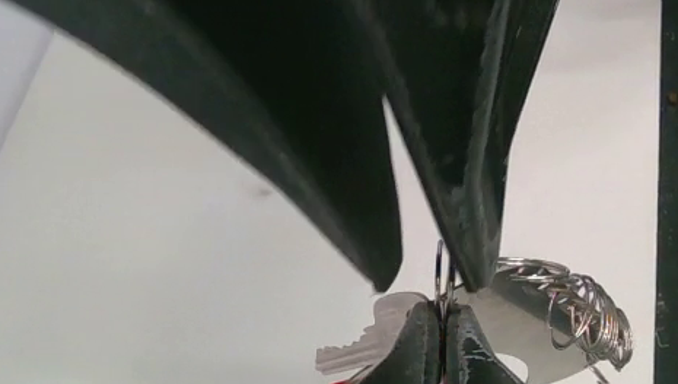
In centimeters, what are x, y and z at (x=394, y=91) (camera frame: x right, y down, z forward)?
(0.8, -1.3, 8.4)

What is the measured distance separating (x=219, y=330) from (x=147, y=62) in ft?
1.555

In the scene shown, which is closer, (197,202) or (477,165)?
(477,165)

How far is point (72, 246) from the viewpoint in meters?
0.661

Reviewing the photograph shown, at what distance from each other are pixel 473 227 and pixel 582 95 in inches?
16.59

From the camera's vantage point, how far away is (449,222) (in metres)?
0.106

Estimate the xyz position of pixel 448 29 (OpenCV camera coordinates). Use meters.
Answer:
(0.013, -0.019, 0.075)

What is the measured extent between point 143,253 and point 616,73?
0.447 m

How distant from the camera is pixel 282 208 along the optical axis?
567 millimetres

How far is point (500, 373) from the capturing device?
0.095 meters

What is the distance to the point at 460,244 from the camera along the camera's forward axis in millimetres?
111

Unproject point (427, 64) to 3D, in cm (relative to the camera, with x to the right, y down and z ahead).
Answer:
(1.1, -1.6, 7.9)

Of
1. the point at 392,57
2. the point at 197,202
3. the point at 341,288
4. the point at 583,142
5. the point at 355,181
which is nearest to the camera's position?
the point at 392,57

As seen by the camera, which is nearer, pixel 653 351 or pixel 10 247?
pixel 653 351

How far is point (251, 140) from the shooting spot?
0.318ft

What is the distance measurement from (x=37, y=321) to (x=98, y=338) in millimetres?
81

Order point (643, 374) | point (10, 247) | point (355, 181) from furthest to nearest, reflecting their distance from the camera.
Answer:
point (10, 247) → point (643, 374) → point (355, 181)

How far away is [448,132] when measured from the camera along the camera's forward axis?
8.9 centimetres

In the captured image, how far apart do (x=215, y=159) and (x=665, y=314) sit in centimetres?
42.7

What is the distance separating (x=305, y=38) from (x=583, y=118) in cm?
42.5

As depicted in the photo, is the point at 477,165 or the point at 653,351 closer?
the point at 477,165

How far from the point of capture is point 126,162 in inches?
26.91

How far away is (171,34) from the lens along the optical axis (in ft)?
0.256
